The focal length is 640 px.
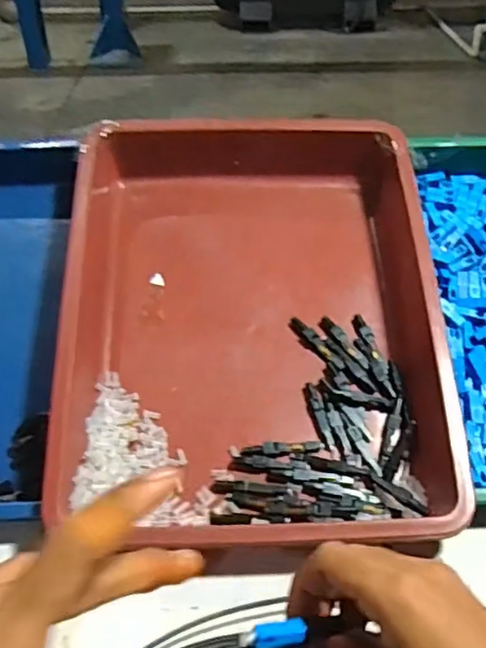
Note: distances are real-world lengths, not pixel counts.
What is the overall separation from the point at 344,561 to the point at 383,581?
23 millimetres

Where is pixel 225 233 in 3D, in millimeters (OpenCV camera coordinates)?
(-14, -75, 544)

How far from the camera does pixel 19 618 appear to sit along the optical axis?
7.72 inches

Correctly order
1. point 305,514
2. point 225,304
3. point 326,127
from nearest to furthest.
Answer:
point 305,514 < point 225,304 < point 326,127

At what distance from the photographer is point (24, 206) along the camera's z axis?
1.836 feet

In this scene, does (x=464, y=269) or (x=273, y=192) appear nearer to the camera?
(x=464, y=269)

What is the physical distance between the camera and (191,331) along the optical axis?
0.499 m

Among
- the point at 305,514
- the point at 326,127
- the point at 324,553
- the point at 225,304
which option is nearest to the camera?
the point at 324,553

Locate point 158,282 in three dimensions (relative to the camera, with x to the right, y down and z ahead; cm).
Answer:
(-6.8, -3.3, 52.1)

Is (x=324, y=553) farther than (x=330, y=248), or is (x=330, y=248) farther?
(x=330, y=248)

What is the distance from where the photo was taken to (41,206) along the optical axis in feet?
1.840

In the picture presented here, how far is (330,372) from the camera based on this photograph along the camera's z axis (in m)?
0.479

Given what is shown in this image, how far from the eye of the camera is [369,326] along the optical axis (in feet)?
1.637

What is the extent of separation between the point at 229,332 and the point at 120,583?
0.920 ft

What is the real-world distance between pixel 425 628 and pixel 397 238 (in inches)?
13.13

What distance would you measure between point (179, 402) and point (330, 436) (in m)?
0.114

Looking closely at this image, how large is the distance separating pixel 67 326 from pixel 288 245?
0.653 ft

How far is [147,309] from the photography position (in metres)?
0.508

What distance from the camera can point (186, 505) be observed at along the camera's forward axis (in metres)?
0.426

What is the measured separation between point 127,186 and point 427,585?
0.420 meters

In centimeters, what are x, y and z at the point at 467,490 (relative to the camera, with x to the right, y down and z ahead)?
(14.0, 10.3, 38.8)

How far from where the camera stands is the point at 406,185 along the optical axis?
1.690 feet

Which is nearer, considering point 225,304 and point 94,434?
point 94,434
